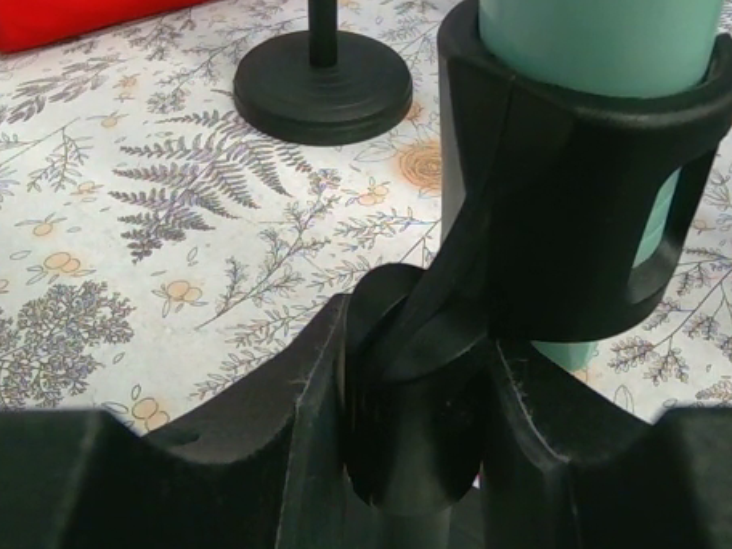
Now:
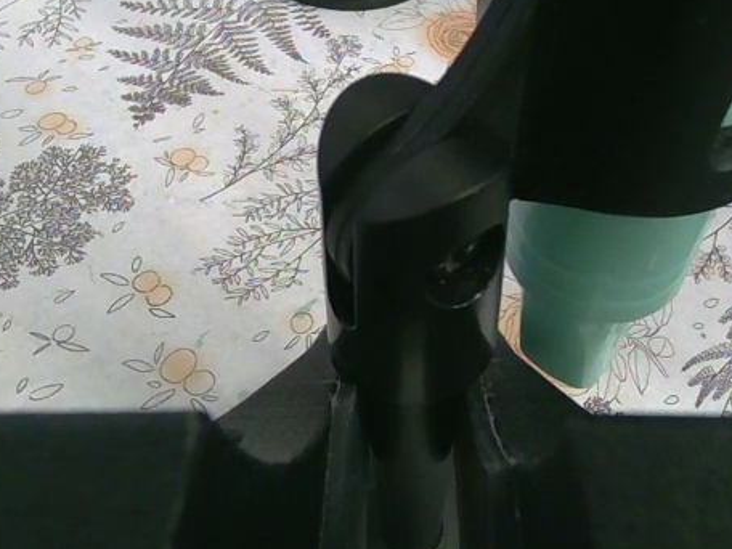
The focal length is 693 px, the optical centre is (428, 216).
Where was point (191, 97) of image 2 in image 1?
[185, 232]
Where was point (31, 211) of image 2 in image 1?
[37, 346]
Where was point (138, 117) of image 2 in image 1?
[137, 254]
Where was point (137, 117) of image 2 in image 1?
[135, 254]
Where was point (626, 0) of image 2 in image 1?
moved
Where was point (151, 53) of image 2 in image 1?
[148, 193]
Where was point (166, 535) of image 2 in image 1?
on the gripper
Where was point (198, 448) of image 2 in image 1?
on the gripper
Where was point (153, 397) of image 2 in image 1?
hidden
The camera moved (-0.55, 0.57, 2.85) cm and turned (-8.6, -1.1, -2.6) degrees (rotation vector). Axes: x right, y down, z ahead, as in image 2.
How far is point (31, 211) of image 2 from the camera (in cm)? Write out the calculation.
Same point in image 1: (37, 346)
Lens distortion: small
Corrected for the turn = (37, 346) rotated by (8.6, 1.1, 2.6) degrees = (57, 223)
Shift in x = 57 - 31 = 26 px
Pixels from centre = 57 - 428 = -371 px
Depth = (focal length · move right - pixels from centre · move ahead) / shift = (693 · (-0.55) - (-371) · 2.85) / 26 = (-381.15 - (-1057.35)) / 26 = 676.2 / 26 = 26.0 cm
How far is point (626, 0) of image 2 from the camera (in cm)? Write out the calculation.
Same point in image 1: it moved, so can't triangulate
Depth ≈ 6.7 cm
